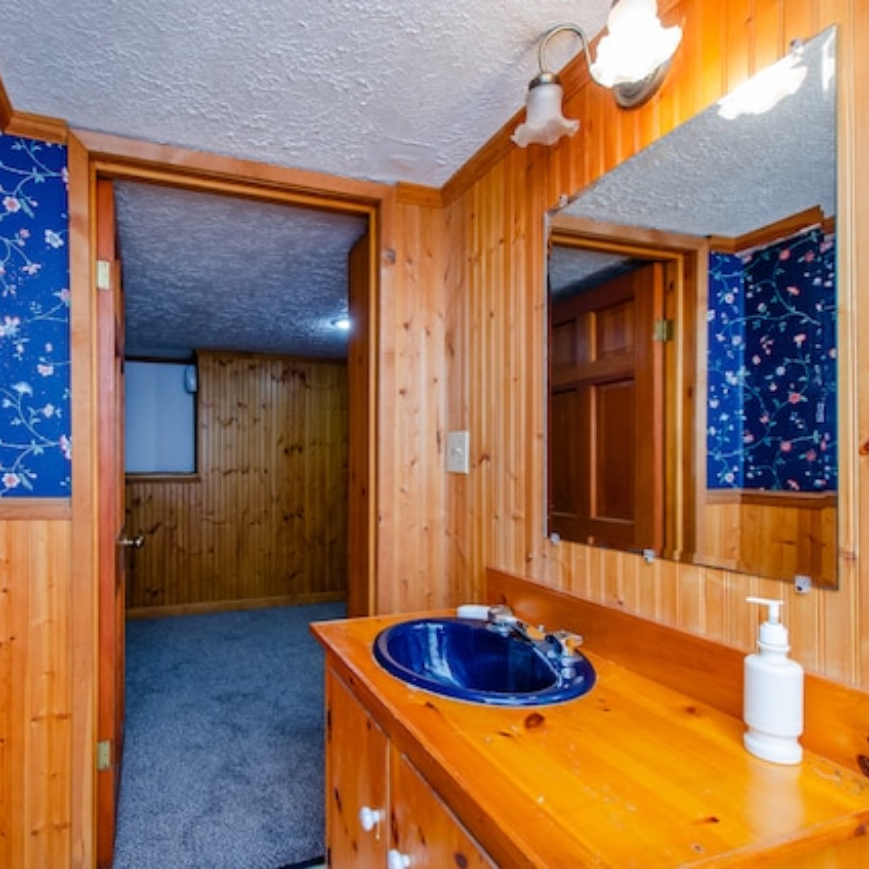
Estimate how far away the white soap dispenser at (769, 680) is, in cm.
77.9
